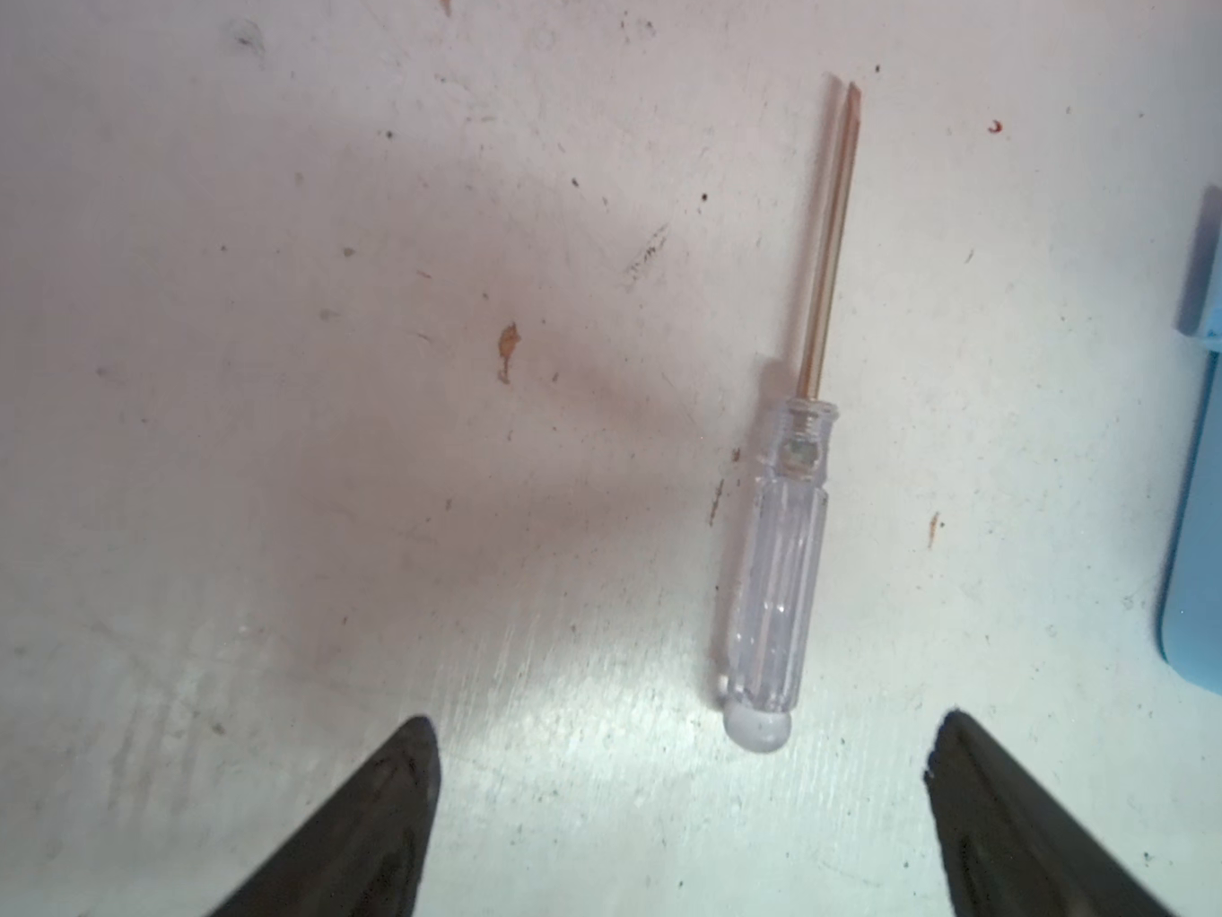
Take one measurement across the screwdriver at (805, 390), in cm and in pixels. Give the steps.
True span: about 15.1 cm
Edges: (749, 750), (853, 85)
Span in pixels = sqrt((853 - 749)^2 + (750 - 85)^2) = 673 px
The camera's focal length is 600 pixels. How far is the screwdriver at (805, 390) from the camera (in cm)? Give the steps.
Distance = focal length * true span / span in pixels = 600 * 15.1 / 673 = 13.5 cm
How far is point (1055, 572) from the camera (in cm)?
19.0
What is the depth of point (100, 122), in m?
0.094
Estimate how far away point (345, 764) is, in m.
0.113
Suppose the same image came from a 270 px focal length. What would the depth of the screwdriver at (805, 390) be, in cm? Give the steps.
Distance = focal length * true span / span in pixels = 270 * 15.1 / 673 = 6.1 cm
